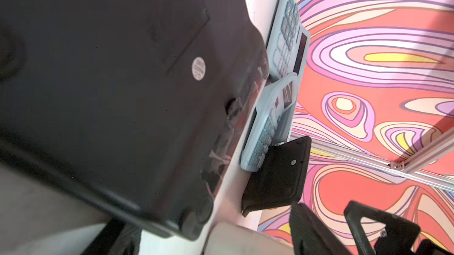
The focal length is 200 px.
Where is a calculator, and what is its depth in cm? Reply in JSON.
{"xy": [277, 98], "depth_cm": 28.7}
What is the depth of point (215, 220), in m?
0.226
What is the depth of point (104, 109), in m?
0.058
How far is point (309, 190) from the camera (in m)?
0.772
